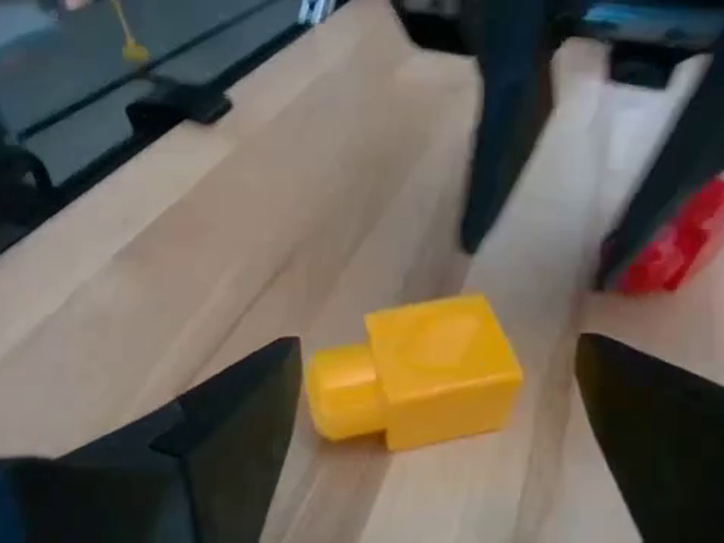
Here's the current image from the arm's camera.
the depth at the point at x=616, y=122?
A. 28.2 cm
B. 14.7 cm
A.

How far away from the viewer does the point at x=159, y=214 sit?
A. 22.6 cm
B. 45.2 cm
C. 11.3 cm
A.

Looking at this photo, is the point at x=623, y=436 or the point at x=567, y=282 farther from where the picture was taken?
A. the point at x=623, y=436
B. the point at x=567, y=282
B.

